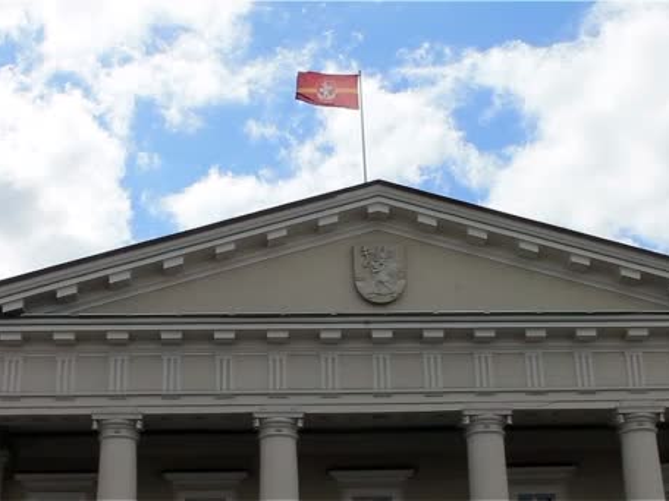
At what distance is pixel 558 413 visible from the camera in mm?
22636

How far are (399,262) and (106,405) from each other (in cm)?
596

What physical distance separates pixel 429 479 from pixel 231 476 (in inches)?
153

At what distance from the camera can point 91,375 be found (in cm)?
2206

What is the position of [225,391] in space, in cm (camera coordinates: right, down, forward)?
(-192, 249, 2202)

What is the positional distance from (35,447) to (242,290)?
17.6 ft

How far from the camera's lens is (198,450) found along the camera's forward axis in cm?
2472

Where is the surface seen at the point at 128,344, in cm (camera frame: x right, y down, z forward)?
(-364, 167, 2218)

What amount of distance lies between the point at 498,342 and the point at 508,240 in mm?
2100

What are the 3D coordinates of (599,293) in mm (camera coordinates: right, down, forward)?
(5019, 821, 23530)

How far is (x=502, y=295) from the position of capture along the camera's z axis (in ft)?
76.8

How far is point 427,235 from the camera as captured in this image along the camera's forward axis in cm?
2377

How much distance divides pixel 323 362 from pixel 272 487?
2442mm

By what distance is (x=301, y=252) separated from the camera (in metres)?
23.5

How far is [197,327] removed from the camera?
72.3 feet

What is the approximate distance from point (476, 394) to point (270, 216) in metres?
5.01

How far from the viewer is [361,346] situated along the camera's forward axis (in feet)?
73.7

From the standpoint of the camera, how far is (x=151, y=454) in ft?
80.8
